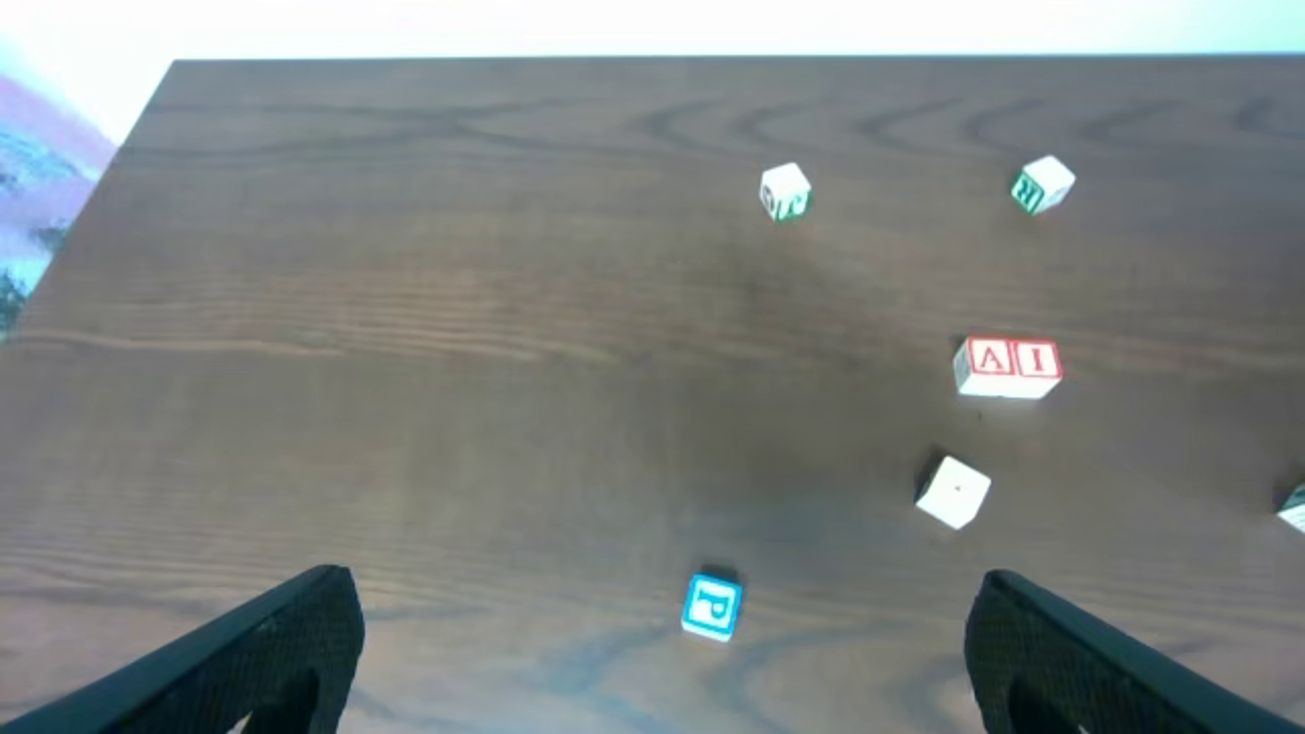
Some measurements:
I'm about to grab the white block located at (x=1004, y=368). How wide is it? 4.2 cm
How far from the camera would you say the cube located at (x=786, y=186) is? 53.4 cm
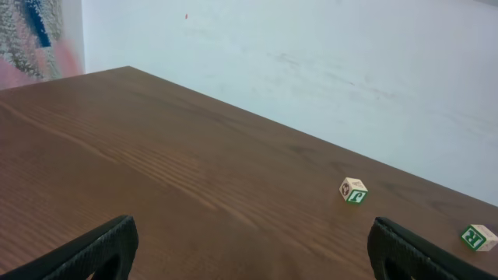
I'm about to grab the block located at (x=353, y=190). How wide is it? 4.0 cm
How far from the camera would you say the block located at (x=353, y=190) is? 41.3 cm
